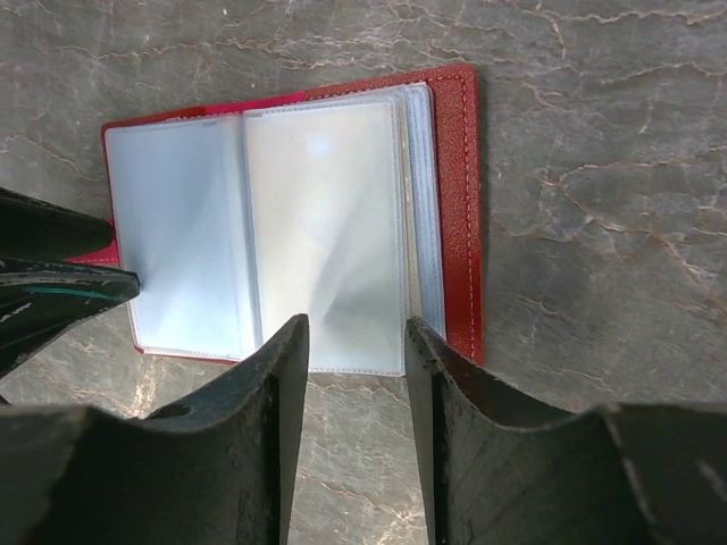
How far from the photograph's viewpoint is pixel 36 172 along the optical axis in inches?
8.64

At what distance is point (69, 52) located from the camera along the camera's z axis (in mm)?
197

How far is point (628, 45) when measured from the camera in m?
0.12

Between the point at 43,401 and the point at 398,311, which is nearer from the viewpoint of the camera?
the point at 398,311

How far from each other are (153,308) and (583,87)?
182mm

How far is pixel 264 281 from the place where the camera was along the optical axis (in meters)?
0.17

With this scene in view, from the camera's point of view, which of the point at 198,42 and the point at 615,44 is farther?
the point at 198,42

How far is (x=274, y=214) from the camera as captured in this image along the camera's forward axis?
0.535ft

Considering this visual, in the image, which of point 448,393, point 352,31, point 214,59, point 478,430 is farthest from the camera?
point 214,59

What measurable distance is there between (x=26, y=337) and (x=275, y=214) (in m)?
0.11

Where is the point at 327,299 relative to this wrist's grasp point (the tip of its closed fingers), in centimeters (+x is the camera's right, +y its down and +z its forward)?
(-1.0, -0.8, 1.3)

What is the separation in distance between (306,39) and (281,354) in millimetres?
114

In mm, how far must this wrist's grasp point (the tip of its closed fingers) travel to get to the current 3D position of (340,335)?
17

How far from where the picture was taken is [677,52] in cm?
11.9

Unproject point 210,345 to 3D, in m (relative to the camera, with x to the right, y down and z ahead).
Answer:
(-0.063, 0.030, 0.187)

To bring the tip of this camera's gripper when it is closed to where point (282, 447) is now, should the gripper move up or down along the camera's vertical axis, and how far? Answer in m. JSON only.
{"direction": "down", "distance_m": 0.019}

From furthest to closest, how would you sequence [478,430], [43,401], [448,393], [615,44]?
[43,401] → [615,44] → [448,393] → [478,430]

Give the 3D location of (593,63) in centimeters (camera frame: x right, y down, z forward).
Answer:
(6.7, -6.1, 12.7)

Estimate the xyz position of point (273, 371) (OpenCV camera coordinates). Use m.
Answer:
(-0.019, 0.021, 0.095)

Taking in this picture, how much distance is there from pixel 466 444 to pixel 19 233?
188 millimetres

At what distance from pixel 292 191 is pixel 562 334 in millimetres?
103

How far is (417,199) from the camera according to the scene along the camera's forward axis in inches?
5.70

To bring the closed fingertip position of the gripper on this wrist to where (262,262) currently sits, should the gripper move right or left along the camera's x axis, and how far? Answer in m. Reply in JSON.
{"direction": "left", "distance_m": 0.035}

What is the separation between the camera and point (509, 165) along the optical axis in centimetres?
14.0

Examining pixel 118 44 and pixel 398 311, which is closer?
pixel 398 311

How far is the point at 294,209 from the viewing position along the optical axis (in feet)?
0.52

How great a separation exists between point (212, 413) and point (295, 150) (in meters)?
0.10
